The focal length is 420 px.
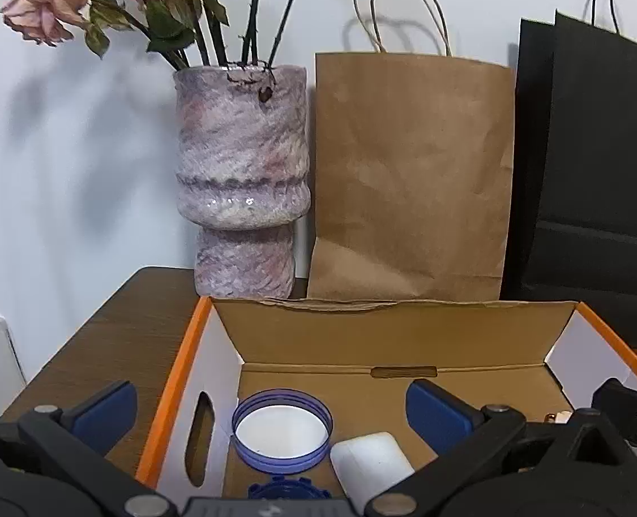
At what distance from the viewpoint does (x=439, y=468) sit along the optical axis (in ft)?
0.232

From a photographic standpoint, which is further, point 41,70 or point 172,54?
point 41,70

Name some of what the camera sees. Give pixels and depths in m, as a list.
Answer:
- cardboard box [393, 337]: 0.333 m
- blue lid [282, 431]: 0.271 m

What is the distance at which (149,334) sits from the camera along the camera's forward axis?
1.237 feet

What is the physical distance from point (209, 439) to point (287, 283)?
0.754ft

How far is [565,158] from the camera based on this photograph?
0.336 meters

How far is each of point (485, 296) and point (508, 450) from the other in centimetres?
36.5

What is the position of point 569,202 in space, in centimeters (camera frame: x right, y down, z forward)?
(23.9, -5.5, 34.9)

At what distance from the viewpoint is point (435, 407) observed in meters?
0.118

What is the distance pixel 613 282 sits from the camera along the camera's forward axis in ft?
1.208

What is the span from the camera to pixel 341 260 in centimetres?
44.7

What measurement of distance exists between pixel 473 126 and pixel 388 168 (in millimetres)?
96

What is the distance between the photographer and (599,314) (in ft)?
1.249

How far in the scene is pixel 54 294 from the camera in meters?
0.584

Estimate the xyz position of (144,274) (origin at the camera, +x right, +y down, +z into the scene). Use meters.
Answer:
(-0.215, 0.019, 0.491)

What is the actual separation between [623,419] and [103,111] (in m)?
0.577

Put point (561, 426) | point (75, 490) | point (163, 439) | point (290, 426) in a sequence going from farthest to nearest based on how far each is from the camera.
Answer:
point (290, 426)
point (163, 439)
point (561, 426)
point (75, 490)

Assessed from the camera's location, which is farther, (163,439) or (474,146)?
(474,146)
